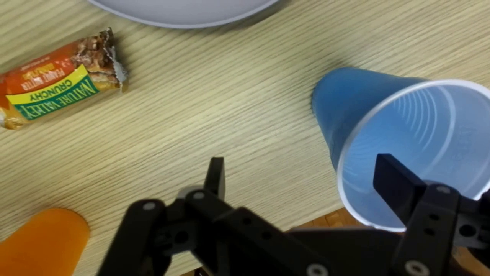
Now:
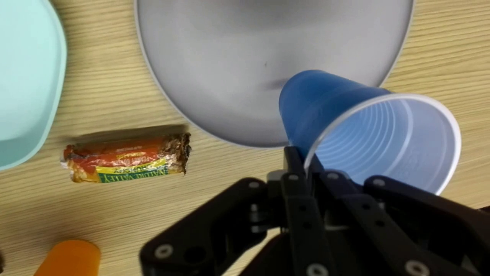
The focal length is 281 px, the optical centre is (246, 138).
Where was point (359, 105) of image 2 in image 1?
moved
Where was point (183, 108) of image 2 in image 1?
out of view
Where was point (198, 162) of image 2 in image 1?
[149, 75]
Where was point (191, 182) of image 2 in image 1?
[152, 108]
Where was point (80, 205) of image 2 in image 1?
[38, 163]
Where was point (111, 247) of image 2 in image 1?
[96, 214]
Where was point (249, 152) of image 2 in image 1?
[211, 45]
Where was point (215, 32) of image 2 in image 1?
out of view
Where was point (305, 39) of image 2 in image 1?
out of view
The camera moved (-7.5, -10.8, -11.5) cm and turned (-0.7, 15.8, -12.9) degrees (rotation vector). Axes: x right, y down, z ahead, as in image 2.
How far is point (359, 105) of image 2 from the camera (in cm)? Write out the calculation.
Same point in image 1: it moved, so can't triangulate
Depth ≈ 14.0 cm
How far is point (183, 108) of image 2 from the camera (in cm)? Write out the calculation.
Same point in image 1: out of view, so can't triangulate
Depth ≈ 28.1 cm
